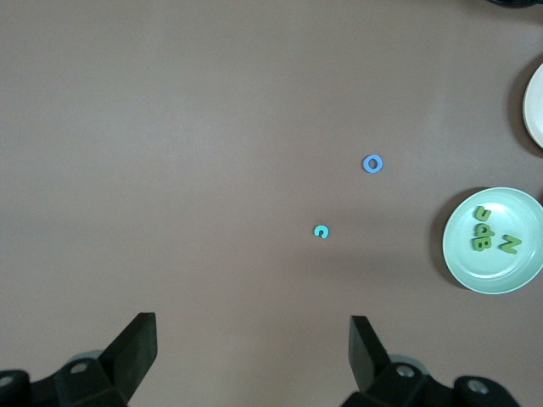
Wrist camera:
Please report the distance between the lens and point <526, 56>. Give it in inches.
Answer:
22.9
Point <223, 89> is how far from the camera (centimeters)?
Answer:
58.6
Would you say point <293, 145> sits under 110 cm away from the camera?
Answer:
Yes.
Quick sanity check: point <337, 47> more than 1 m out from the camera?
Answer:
No.
